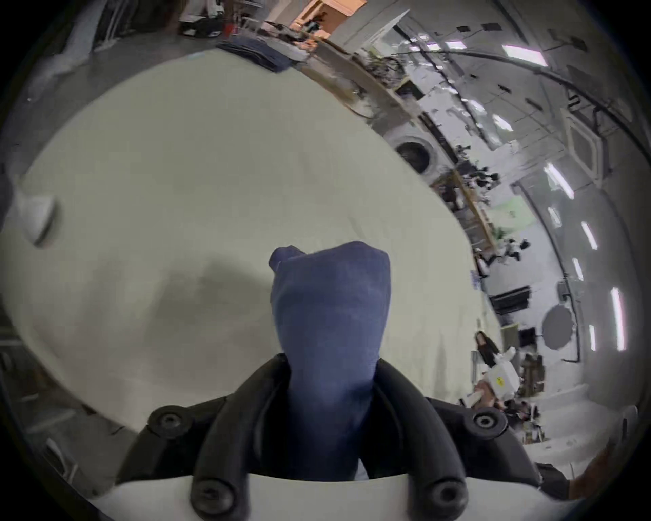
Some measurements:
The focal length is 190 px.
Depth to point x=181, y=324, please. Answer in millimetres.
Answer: About 163 millimetres.
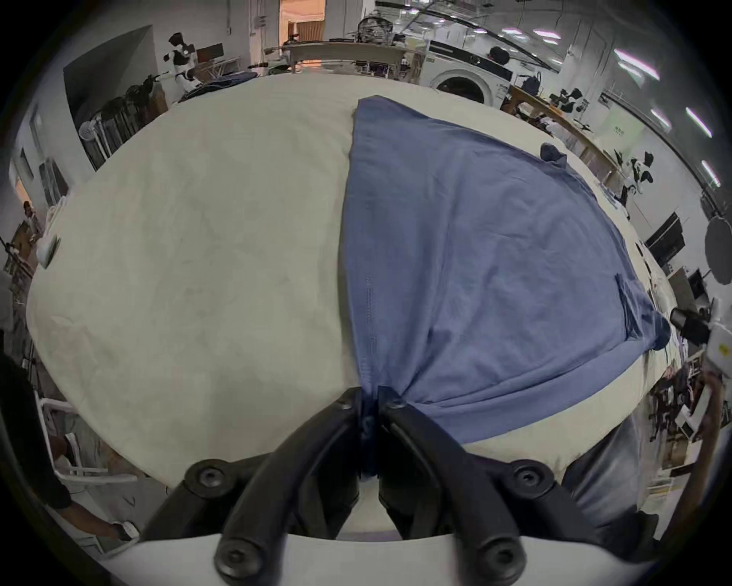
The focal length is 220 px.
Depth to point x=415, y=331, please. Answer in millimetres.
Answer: About 164 millimetres.
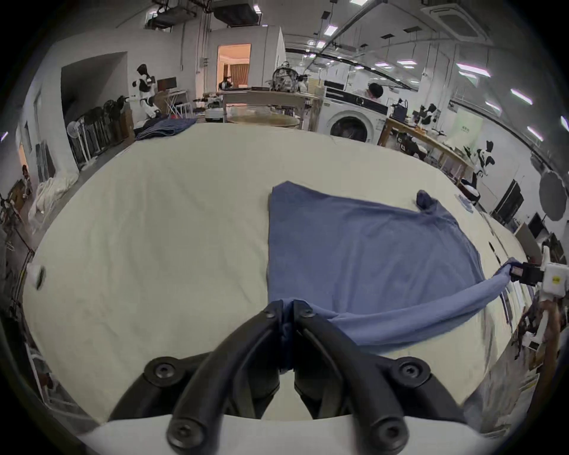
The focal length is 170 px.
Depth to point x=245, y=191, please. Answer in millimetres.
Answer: About 359 millimetres.
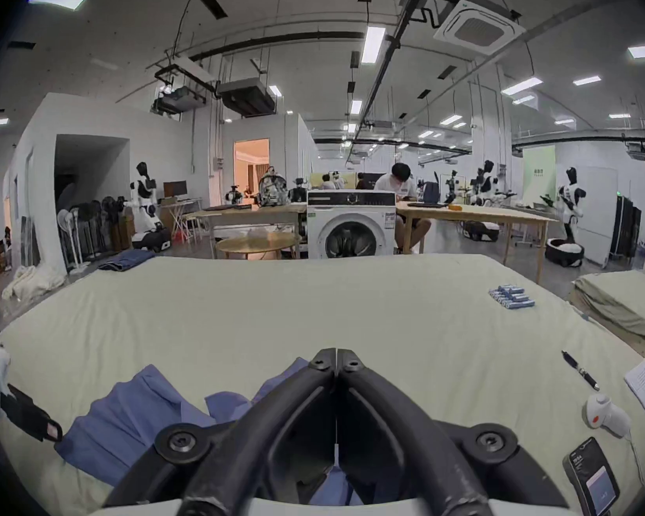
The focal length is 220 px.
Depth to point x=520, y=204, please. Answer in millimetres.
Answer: About 3396 millimetres.
